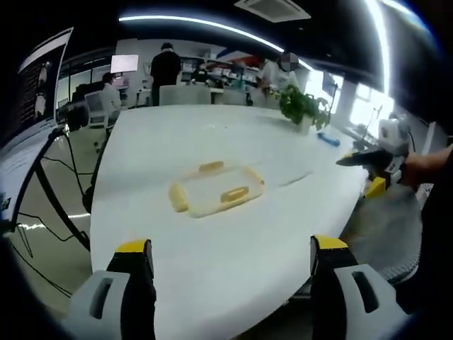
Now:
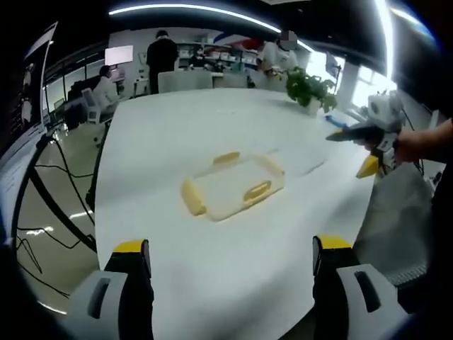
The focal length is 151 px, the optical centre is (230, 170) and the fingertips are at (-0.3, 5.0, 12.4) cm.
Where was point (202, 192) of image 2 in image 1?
[186, 193]
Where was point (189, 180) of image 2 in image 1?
[177, 183]
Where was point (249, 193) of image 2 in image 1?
[226, 196]
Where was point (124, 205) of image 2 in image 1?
[118, 201]
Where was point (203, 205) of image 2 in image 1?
[185, 203]
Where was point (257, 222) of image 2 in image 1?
[232, 222]
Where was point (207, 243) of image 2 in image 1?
[186, 235]
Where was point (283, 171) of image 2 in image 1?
[262, 180]
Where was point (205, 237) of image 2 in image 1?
[185, 230]
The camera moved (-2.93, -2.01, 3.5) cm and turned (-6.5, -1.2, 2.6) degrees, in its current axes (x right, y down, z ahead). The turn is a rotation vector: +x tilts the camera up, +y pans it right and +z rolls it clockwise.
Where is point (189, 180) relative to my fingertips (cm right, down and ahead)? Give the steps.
Same point in image 1: (177, 183)
Lens distortion: small
Without the rotation = (177, 183) rotated by (6.5, 1.2, -2.6) degrees = (181, 168)
Disparity in y = 168 − 180 = -12 px
Pixels from centre = 168 − 170 = -2 px
Depth = (focal length × move down − pixels from centre × move ahead) ÷ disparity = (151 × (-2.01) − (-2) × 3.5) ÷ (-12) = (-303.51 − (-7)) ÷ (-12) = -296.51 ÷ (-12) = 24.7 cm
Right of the camera ≈ -7.0 cm
Down from the camera ≈ 1.8 cm
Offset = (right, down, depth) − fingertips = (-7.0, 1.8, 24.7) − (-0.3, 5.0, 12.4) = (-6.7, -3.2, 12.3) cm
Between the fingers? no
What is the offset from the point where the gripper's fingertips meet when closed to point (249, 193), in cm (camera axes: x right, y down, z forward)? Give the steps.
Same point in image 1: (226, 196)
Lens distortion: small
Without the rotation = (226, 196) rotated by (6.5, 1.2, -2.6) degrees = (230, 179)
Disparity in x = 230 − 249 = -19 px
Pixels from centre = 230 − 230 = 0 px
Depth = (focal length × move right − pixels from centre × move ahead) ÷ disparity = (151 × (-2.93) − 0 × 3.5) ÷ (-19) = (-442.43 − 0) ÷ (-19) = -442.43 ÷ (-19) = 23.3 cm
Right of the camera ≈ 2.9 cm
Down from the camera ≈ 3.7 cm
Offset = (right, down, depth) − fingertips = (2.9, 3.7, 23.3) − (-0.3, 5.0, 12.4) = (3.2, -1.3, 10.9) cm
Between the fingers? no
